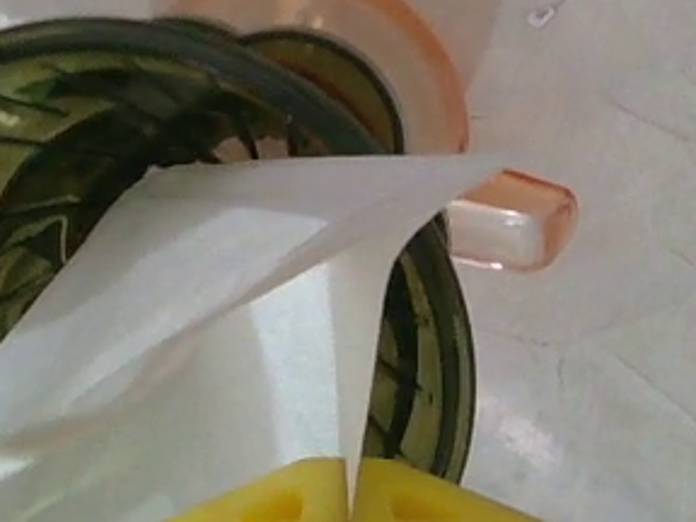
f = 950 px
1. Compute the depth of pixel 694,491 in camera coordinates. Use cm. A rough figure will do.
32cm
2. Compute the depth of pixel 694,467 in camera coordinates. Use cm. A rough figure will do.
32cm
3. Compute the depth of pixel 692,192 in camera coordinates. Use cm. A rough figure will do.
29cm
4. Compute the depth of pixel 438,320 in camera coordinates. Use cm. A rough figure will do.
13cm
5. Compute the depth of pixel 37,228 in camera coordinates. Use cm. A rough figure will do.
17cm
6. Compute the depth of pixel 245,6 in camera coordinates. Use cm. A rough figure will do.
28cm
